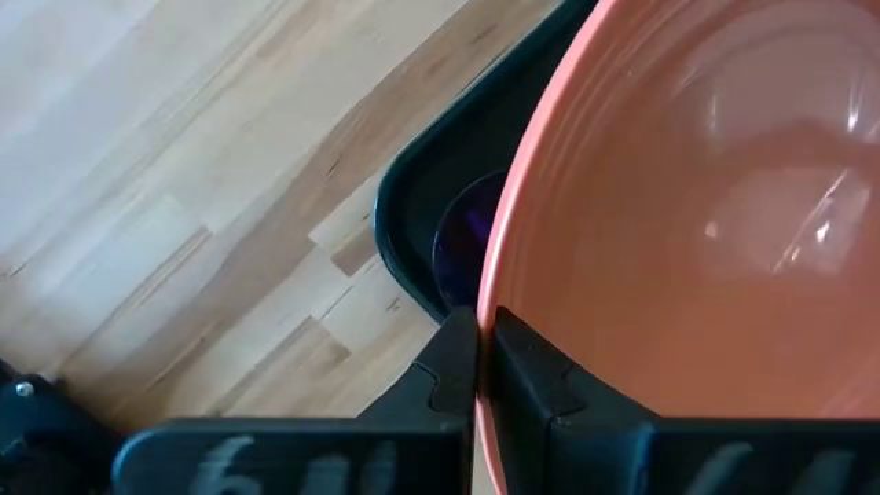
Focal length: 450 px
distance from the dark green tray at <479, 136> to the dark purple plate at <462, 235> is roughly 7 cm
